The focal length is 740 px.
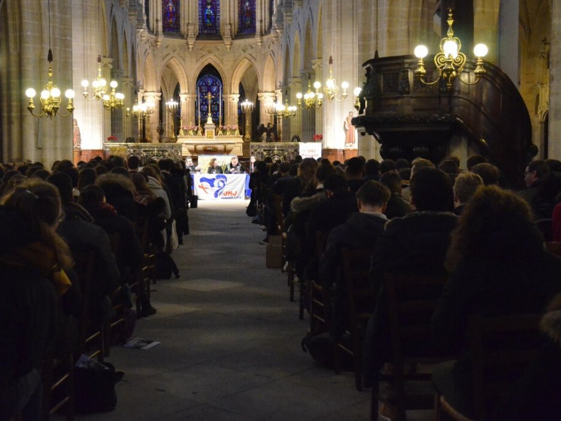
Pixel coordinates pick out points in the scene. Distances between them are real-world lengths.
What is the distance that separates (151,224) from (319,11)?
24.1 meters

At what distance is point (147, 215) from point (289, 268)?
1818mm

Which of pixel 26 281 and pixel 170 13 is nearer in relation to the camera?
pixel 26 281

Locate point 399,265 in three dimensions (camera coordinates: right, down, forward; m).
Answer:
(0.66, 0.31, 4.17)

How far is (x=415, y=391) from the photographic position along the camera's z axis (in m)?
4.87

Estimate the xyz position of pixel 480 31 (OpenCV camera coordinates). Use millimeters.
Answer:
(4115, -3676, 15400)

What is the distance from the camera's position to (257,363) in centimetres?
596

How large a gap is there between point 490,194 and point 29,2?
1647cm

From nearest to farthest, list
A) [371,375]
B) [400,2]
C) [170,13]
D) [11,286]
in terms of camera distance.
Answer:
[11,286] < [371,375] < [400,2] < [170,13]

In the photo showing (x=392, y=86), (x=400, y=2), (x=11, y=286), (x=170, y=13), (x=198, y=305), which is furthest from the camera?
(x=170, y=13)

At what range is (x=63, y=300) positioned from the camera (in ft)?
14.1

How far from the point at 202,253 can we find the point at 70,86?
904 centimetres

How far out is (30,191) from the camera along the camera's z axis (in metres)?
3.45

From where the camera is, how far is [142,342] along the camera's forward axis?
661 cm

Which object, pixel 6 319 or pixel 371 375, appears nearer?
pixel 6 319

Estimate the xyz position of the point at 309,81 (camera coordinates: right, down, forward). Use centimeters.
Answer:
(131, -582, 3354)

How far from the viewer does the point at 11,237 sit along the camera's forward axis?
3.10 meters

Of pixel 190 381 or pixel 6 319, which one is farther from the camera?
pixel 190 381

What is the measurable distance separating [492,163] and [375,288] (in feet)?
30.4

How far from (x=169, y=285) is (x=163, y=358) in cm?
350

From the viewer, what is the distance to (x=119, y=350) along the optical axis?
6.35 meters

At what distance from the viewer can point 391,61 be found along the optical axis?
13281 millimetres

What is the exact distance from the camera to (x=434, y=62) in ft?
42.2
